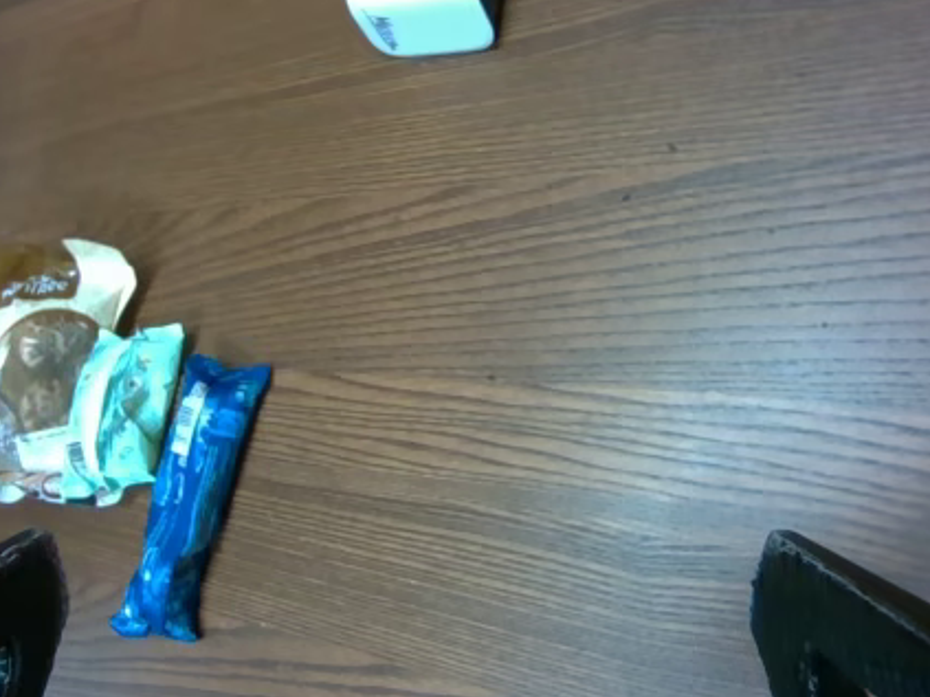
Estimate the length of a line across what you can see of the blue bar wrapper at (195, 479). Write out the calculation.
Real span ≈ 17.4 cm
Endpoints: (153, 632), (226, 370)
Span in the image = √((226 − 153)² + (632 − 370)²) = 272 px
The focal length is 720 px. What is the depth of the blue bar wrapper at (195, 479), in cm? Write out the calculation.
Distance = focal length × real span ÷ span in the image = 720 × 17.4 ÷ 272 = 46.1 cm
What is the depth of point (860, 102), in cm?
34.4
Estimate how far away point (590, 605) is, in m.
0.359
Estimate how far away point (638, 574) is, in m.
0.351
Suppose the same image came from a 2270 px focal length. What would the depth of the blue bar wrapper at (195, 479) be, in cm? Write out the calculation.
Distance = focal length × real span ÷ span in the image = 2270 × 17.4 ÷ 272 = 145.2 cm
